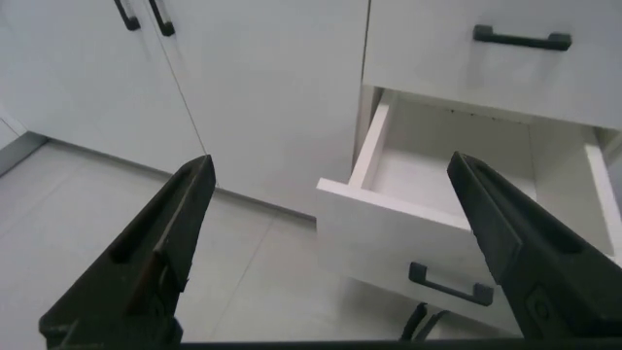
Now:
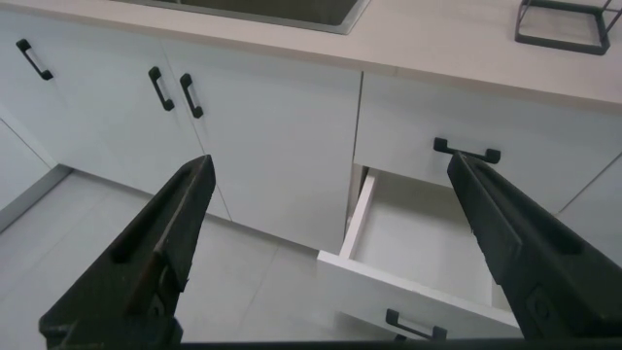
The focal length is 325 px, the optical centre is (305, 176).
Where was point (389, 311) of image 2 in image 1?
[413, 266]
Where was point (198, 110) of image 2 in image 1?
[168, 27]
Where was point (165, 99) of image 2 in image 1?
[129, 17]
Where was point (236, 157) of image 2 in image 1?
[219, 93]
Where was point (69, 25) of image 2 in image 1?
out of view
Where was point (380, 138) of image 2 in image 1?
[398, 36]
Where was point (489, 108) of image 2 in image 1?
out of view
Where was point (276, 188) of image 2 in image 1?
[268, 134]
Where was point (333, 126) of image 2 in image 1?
[337, 26]
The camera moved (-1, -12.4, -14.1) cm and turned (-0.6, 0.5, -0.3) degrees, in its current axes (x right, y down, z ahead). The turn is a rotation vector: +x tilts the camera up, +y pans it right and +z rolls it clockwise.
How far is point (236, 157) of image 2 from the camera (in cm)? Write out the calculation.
In image 1: (219, 93)
Lens distortion: small
Corrected for the turn = (219, 93) rotated by (0.6, -0.5, 0.3) degrees = (216, 89)
Parallax in y = 89 - 157 = -68 px
Pixels from centre = 89 - 176 = -87 px
Depth = (focal length * move down - pixels from centre * move ahead) / parallax = (325 * (-12.4) - (-87) * (-14.1)) / (-68) = (-4030 - 1226.7) / (-68) = -5256.7 / (-68) = 77.3 cm
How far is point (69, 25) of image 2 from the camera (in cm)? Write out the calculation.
In image 1: out of view, so can't triangulate
Depth by eye ≈ 64.7 cm
